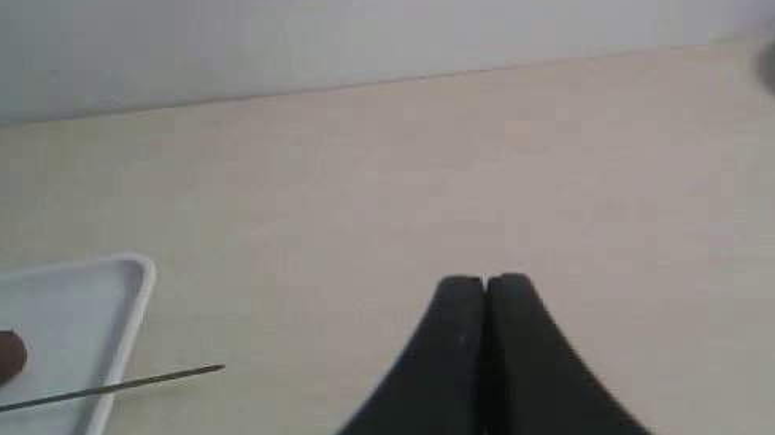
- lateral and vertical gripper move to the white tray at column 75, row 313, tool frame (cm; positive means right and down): [-22.9, 19.1]
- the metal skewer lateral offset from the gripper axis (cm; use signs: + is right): -13.9
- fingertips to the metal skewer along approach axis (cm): 23.5
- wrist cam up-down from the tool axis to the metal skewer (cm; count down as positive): 19.0
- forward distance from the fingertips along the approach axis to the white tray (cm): 28.7
